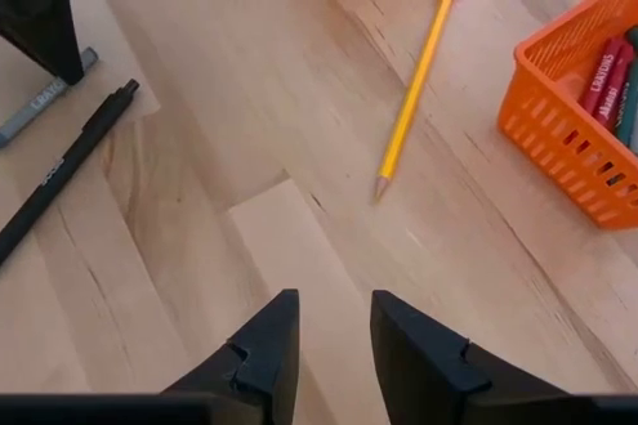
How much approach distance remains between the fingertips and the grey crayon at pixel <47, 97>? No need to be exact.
17cm.
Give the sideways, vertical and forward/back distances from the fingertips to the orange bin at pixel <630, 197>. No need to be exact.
Right: 14cm / up: 0cm / forward: 9cm.
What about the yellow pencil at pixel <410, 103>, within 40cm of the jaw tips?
Yes.
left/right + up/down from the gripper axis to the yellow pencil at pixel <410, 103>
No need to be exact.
Right: 5cm / up: 4cm.
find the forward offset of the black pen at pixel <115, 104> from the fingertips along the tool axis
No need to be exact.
16cm.
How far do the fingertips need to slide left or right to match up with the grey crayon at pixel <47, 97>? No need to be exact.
Left: 16cm.
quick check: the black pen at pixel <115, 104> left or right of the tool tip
Left.
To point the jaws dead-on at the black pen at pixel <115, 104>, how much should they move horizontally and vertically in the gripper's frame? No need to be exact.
Left: 12cm / up: 4cm.
